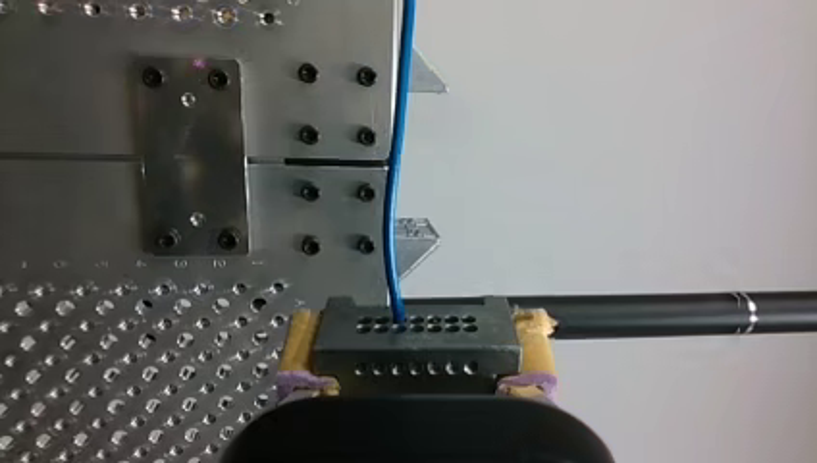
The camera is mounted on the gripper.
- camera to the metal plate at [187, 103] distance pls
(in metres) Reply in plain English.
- From the viewpoint of this photo, the metal plate at [187, 103] is 0.289 metres away.
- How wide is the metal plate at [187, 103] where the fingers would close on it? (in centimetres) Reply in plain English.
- The real-world width of the metal plate at [187, 103] is close to 5.0 centimetres.
